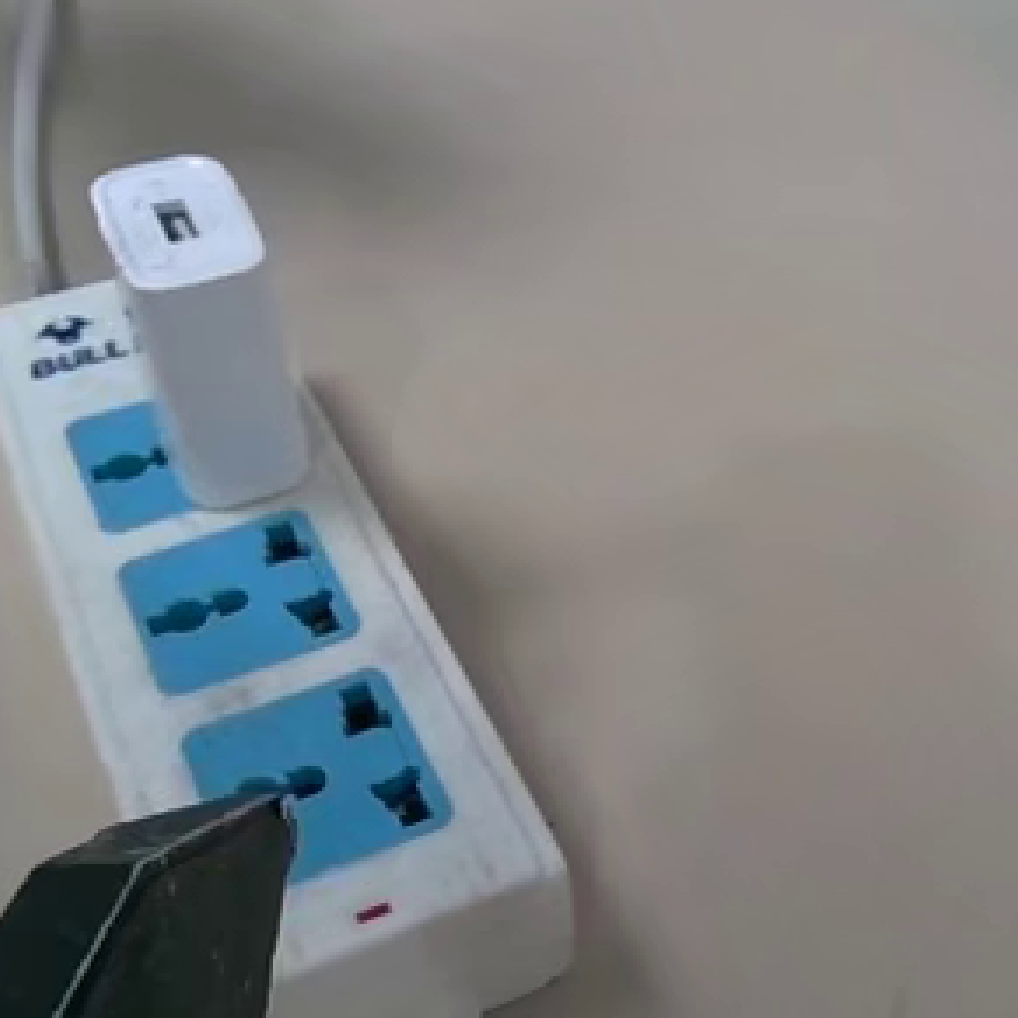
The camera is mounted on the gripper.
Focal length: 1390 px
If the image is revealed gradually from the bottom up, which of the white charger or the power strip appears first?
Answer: the power strip
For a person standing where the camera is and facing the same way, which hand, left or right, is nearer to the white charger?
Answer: left
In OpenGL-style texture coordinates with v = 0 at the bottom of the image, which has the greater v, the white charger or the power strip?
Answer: the white charger
